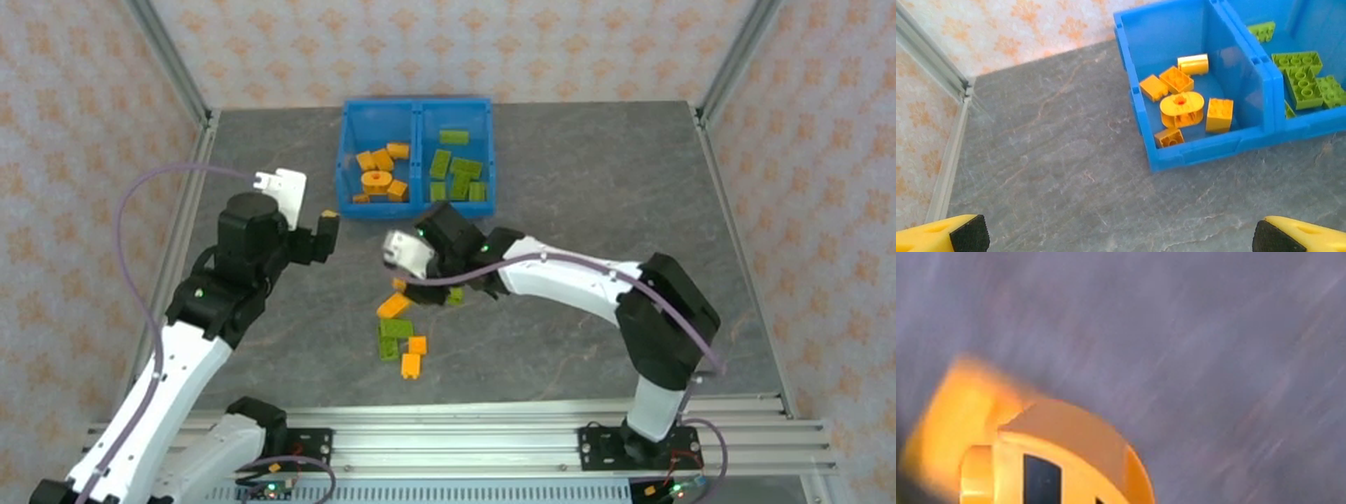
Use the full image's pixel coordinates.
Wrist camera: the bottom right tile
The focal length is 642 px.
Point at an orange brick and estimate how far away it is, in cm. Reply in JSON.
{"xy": [949, 424], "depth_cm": 18.1}
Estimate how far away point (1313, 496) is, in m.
0.194
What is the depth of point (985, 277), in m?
0.209
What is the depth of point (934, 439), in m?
0.180
